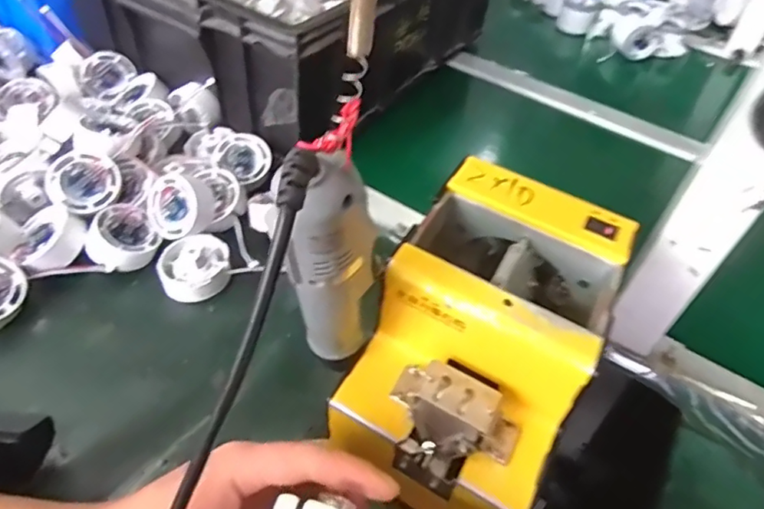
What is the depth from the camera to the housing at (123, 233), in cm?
46.2
